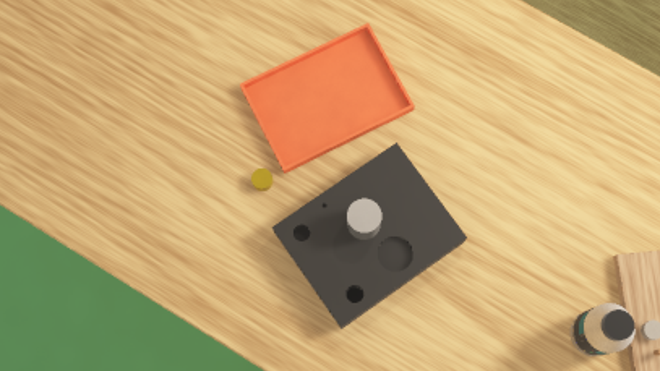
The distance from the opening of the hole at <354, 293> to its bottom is 2.3 centimetres.
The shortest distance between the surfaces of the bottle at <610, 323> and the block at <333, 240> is 14.6 centimetres.
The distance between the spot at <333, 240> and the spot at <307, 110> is 16.3 centimetres.
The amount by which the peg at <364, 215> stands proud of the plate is 4.1 centimetres.
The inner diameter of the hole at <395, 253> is 3.9 centimetres.
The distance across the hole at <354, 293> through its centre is 1.9 centimetres.
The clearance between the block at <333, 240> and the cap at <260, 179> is 4.5 centimetres.
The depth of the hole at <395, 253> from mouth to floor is 0.8 centimetres.
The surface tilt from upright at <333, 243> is 90°.
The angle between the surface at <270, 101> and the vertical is 90°.
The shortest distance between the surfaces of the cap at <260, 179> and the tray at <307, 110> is 1.4 centimetres.
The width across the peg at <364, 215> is 3.6 centimetres.
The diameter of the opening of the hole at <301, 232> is 1.8 centimetres.
